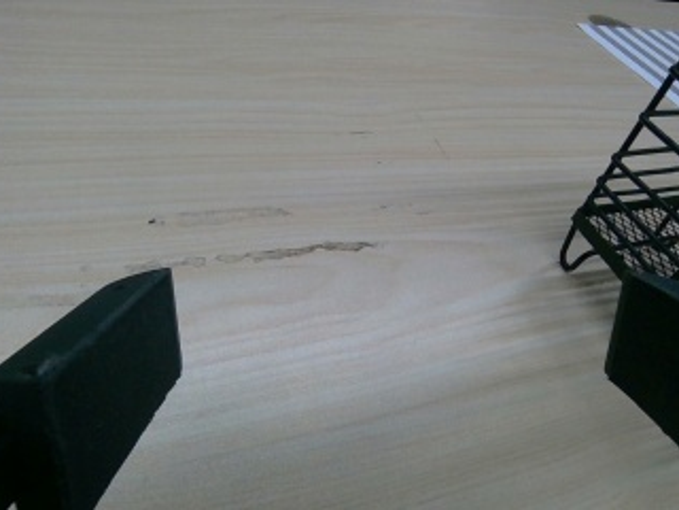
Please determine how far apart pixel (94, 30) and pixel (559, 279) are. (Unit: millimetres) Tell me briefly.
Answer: approx 306 millimeters
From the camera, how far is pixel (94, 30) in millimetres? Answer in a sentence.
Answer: The camera is 289 millimeters from pixel (94, 30).
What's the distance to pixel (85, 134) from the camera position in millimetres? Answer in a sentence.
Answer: It's roughly 225 millimeters from the lens.
